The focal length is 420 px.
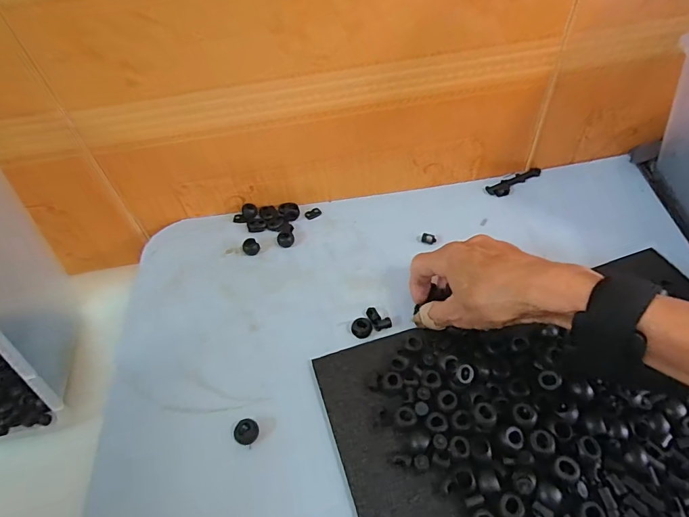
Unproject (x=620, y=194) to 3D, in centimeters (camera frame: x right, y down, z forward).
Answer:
(30.0, -6.9, 45.3)

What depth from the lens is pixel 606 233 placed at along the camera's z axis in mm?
426

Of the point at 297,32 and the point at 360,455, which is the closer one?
the point at 360,455

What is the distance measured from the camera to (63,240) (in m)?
0.467

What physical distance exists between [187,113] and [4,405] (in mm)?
311

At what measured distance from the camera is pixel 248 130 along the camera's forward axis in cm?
40.3

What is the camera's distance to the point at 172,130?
1.277ft

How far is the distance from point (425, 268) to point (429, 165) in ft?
0.537

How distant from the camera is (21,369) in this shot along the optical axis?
33.4cm

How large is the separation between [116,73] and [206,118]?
0.251ft

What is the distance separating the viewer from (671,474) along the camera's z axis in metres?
0.265

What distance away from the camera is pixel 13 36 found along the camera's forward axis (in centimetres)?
31.9

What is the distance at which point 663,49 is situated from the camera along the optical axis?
0.408 meters

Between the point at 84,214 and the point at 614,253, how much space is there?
544mm

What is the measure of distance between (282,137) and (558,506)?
369mm

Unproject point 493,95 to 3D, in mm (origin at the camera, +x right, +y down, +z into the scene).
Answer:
(147, -161, 414)

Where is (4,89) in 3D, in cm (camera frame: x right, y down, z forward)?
(-27.8, -13.8, 34.1)

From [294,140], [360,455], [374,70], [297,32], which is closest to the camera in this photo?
[360,455]

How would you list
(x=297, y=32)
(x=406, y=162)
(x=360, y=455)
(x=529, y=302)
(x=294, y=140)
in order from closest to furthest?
(x=529, y=302), (x=360, y=455), (x=297, y=32), (x=294, y=140), (x=406, y=162)

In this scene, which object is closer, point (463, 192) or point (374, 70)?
point (374, 70)

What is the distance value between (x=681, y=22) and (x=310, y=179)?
1.253 feet

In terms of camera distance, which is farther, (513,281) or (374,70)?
(374,70)

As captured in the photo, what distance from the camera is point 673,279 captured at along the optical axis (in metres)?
0.369
